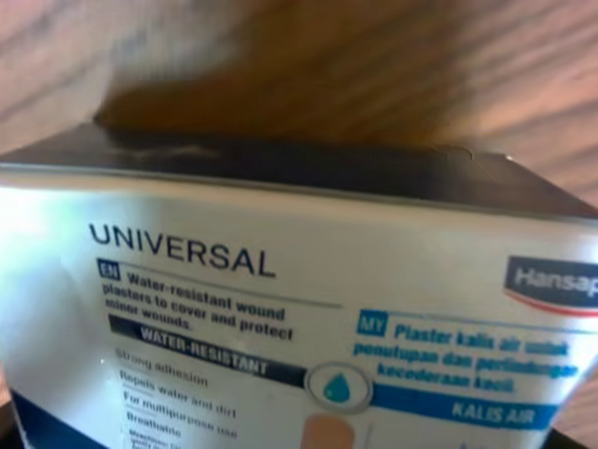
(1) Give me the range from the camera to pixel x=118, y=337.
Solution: Approximately 6 cm
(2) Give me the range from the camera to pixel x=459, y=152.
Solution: Approximately 8 cm
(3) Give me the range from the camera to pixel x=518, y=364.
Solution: Approximately 5 cm
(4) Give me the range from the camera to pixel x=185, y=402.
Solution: Approximately 6 cm
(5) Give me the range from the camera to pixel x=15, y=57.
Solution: Approximately 7 cm
